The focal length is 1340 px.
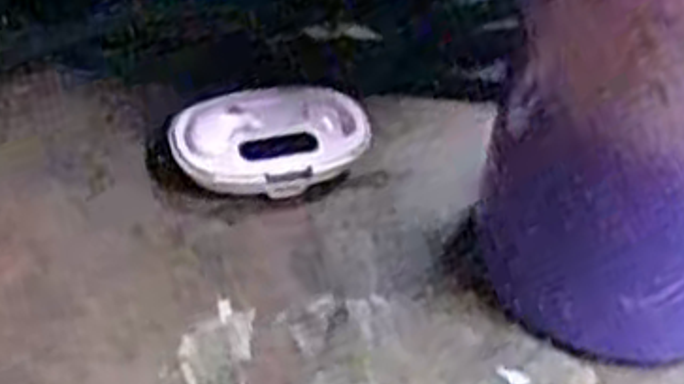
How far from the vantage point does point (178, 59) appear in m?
0.455

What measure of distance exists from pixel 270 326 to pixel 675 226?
122 millimetres

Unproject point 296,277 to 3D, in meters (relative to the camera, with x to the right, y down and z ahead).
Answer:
(-0.014, 0.026, 0.407)

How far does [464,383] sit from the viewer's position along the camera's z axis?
38.7 cm

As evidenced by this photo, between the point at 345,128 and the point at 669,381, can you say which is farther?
the point at 345,128

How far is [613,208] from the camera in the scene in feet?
1.334

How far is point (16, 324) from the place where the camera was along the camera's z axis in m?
0.386

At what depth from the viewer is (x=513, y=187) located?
0.420m

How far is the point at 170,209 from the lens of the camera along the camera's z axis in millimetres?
423

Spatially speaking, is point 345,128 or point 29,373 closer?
point 29,373

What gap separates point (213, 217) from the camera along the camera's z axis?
0.421 metres

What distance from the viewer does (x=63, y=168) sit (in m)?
0.437

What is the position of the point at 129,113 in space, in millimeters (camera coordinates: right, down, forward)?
(-72, -27, 452)

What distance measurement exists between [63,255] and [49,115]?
6.9 cm

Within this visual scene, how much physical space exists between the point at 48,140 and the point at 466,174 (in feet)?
0.461

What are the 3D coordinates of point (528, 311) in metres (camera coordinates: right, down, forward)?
(0.055, 0.035, 0.405)

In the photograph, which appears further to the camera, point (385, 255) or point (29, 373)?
point (385, 255)

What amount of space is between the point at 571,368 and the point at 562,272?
3.0cm

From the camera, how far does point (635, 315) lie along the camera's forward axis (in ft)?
1.304

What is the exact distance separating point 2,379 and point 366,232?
0.120 metres

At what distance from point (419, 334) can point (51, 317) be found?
0.355 ft
